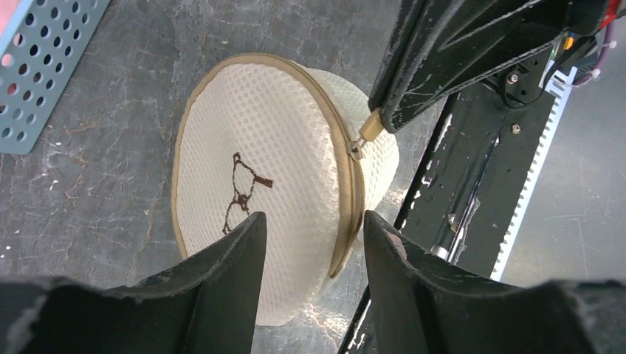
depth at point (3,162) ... 10.0 inches
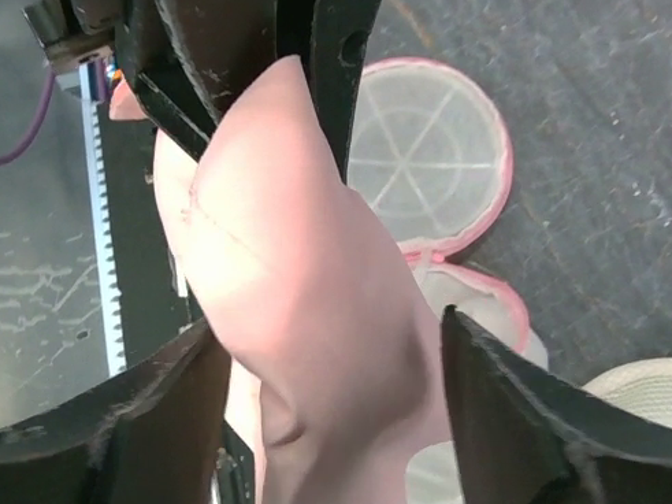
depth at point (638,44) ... 19.0 inches
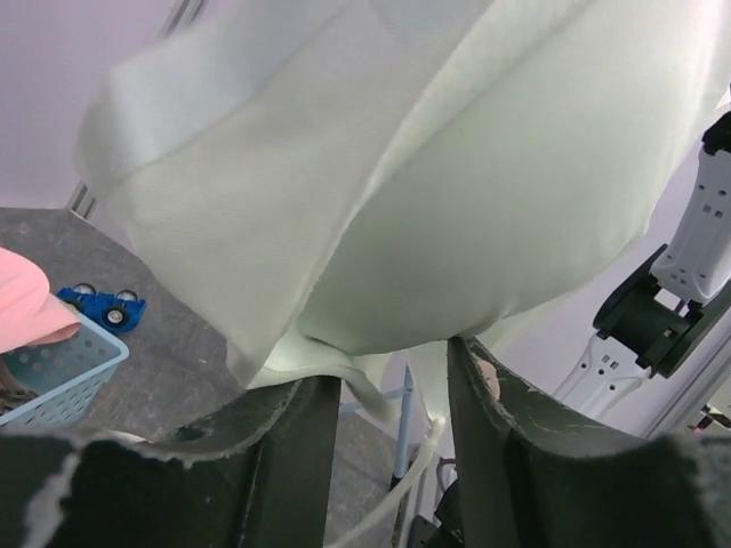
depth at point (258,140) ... 3.9 inches
